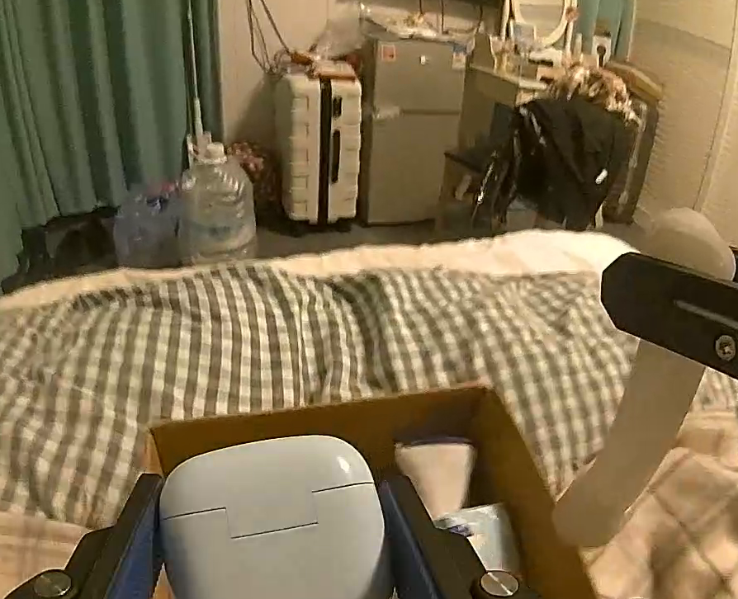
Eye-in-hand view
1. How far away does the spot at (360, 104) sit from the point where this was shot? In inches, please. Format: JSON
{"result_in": 70.8}
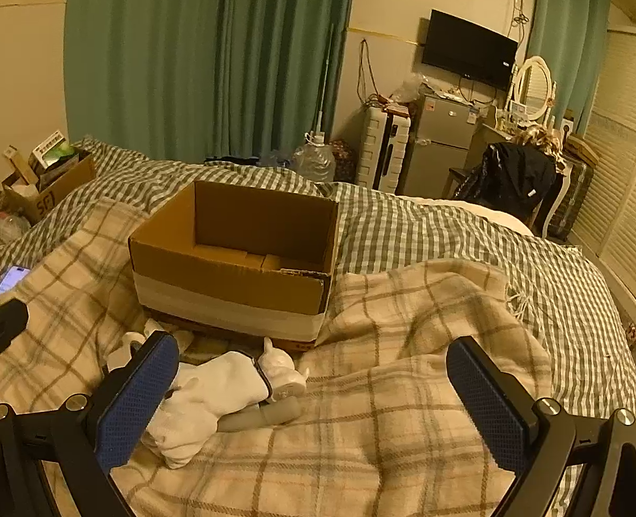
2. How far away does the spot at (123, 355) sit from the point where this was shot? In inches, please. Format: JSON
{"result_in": 10.5}
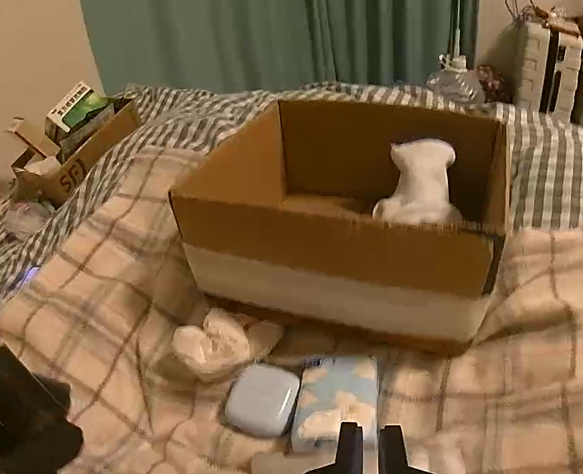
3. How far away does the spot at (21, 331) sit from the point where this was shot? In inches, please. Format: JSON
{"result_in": 12.0}
